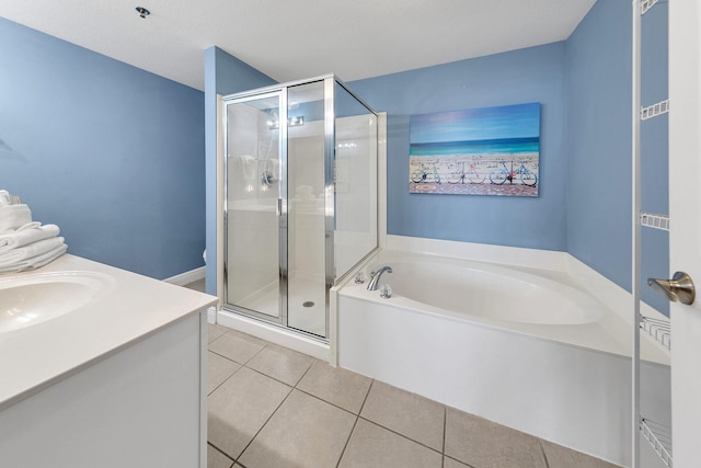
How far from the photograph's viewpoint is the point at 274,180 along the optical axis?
7.18ft

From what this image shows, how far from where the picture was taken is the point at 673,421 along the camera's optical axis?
609mm

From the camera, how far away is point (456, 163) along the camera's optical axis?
2344mm

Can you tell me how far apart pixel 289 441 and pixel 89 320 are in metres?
0.99

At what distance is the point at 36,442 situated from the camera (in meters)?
0.44

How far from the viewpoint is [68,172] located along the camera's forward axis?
7.02 ft

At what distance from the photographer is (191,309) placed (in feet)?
2.29

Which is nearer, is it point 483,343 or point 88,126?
point 483,343

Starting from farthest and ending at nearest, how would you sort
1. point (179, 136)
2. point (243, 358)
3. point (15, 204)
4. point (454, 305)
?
point (179, 136) > point (454, 305) > point (243, 358) > point (15, 204)

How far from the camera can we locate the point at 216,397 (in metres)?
1.45

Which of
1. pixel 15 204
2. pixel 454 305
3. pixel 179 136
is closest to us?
pixel 15 204

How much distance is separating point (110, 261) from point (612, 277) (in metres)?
3.86

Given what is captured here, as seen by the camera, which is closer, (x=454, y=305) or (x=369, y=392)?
(x=369, y=392)

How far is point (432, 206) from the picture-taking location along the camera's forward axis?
8.24 feet

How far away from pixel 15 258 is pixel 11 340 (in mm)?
744

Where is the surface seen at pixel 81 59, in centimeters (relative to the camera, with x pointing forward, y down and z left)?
(214, -142, 219)

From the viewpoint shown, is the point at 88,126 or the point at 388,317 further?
the point at 88,126

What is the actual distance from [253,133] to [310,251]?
3.75ft

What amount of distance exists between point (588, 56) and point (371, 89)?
1.70m

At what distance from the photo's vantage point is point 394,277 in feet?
7.50

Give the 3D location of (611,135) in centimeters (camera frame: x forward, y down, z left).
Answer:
(149, -56, -148)

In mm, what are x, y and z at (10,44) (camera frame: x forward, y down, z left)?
(1797, -1295, 2324)

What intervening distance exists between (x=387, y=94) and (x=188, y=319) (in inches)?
104
